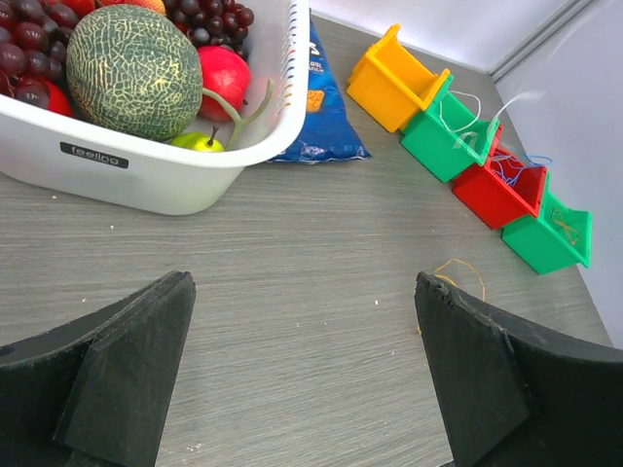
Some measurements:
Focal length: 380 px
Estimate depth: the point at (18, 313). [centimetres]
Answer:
30.1
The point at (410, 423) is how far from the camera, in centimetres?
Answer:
42.7
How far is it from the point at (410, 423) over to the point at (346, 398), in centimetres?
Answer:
8.8
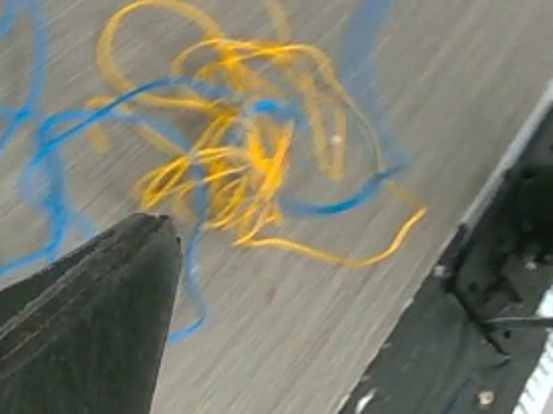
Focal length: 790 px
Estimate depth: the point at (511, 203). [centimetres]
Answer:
49.9
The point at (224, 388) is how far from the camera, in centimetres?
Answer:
37.0
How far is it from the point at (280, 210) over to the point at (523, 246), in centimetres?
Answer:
18.4
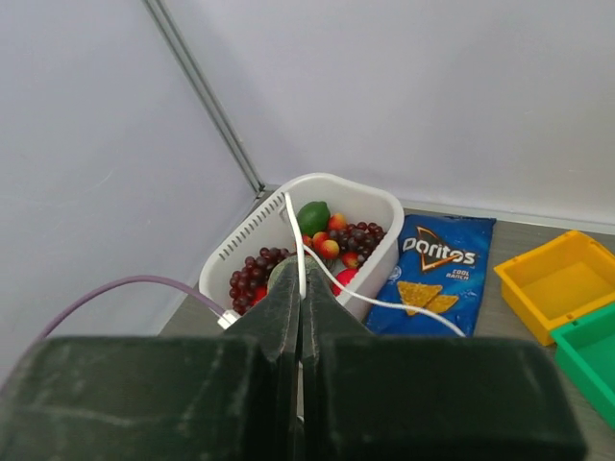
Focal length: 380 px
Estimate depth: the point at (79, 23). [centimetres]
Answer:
65.4
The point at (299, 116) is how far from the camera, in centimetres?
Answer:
82.6
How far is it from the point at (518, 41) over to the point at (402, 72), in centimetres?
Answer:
17.7
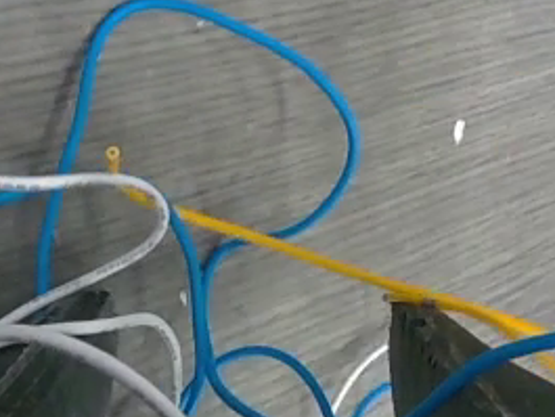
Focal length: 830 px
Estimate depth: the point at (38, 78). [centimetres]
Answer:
13.5
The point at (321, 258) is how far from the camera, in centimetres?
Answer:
17.9
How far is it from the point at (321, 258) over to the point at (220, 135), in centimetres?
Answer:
3.8
